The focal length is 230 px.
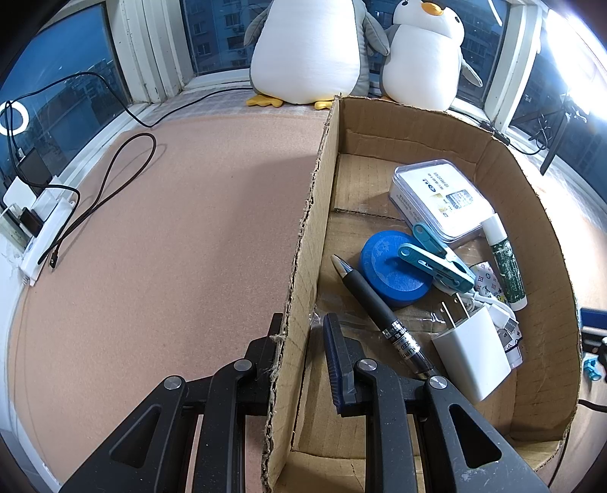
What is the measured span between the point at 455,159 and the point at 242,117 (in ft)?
0.878

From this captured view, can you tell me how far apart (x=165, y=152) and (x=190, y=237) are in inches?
6.46

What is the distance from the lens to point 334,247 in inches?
6.23

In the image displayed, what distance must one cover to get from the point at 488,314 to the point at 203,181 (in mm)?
250

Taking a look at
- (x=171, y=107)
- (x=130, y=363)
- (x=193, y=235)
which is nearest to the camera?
(x=130, y=363)

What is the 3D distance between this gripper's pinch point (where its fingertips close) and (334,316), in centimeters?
2.2

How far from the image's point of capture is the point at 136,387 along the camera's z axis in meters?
0.109

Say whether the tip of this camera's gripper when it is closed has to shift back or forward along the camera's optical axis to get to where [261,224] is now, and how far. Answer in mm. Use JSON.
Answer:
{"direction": "forward", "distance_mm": 42}

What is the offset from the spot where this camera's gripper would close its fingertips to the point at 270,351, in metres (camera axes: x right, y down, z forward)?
(-0.013, 0.002, -0.044)

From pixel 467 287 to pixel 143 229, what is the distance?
0.846ft

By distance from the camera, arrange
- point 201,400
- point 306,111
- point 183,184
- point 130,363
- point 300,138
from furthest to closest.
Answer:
point 306,111
point 300,138
point 183,184
point 130,363
point 201,400

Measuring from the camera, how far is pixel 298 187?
0.628ft

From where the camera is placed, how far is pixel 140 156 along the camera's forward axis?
24.0 centimetres

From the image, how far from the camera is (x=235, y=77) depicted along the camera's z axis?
13.76 inches

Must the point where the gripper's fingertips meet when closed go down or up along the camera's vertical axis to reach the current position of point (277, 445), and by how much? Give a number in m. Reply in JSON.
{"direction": "down", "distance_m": 0.030}

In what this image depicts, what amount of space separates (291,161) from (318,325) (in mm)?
155

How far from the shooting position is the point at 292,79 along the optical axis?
0.796 feet

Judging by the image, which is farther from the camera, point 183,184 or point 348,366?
point 183,184

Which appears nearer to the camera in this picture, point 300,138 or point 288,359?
point 288,359

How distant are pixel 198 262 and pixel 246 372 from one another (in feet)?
0.355

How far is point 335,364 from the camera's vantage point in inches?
3.27

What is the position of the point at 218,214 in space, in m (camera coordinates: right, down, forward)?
(-0.070, -0.036, 0.179)

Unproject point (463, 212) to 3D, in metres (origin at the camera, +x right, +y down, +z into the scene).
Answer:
(0.114, -0.033, 0.138)

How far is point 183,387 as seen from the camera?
0.208ft

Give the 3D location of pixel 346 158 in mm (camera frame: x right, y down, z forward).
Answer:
(39, -94, 204)

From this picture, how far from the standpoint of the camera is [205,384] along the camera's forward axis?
71 mm

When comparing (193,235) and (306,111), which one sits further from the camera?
(306,111)
